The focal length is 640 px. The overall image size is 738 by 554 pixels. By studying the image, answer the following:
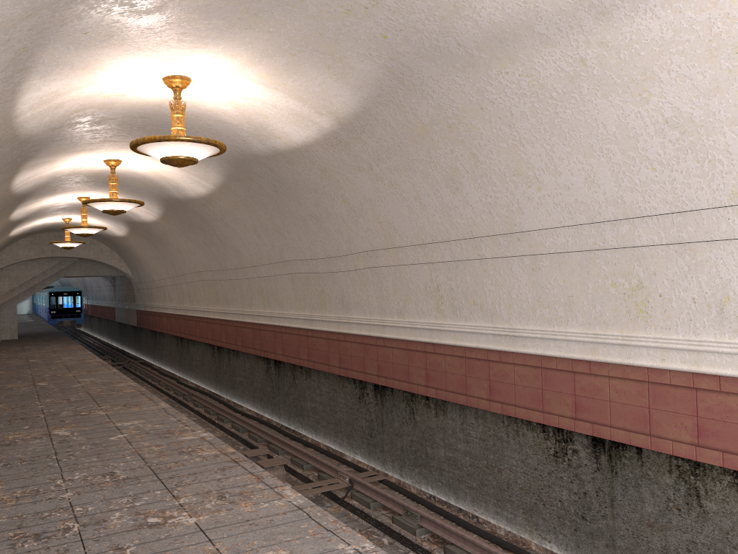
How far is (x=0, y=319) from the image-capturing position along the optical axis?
79.1 ft

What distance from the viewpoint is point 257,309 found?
13.3m

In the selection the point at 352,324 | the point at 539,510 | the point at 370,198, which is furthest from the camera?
the point at 352,324

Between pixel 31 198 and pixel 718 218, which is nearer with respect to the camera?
pixel 718 218

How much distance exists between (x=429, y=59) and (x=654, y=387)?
3.29 meters

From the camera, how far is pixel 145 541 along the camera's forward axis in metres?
4.42

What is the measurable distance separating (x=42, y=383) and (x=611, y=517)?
35.5 ft

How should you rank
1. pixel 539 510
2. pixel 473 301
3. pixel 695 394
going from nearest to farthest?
pixel 695 394 → pixel 539 510 → pixel 473 301

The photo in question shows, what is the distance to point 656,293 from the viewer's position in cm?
508

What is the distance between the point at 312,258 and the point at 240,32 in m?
5.11

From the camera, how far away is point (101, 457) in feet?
21.9

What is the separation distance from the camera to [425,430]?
323 inches

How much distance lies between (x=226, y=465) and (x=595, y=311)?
3767 mm

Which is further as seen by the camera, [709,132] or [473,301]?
[473,301]

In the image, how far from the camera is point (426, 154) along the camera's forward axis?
6665mm

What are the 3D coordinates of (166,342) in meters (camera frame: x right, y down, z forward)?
(-6.85, 2.20, 21.57)

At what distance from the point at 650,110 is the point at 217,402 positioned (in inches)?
509

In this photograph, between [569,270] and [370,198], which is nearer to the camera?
[569,270]

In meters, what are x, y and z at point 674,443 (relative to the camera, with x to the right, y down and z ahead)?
(2.40, 1.31, 5.03)

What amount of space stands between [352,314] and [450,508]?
10.5ft

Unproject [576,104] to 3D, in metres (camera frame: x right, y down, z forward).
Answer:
(1.60, -1.32, 4.90)

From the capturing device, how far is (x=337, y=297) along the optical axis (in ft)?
32.8

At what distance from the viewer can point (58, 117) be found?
24.1ft
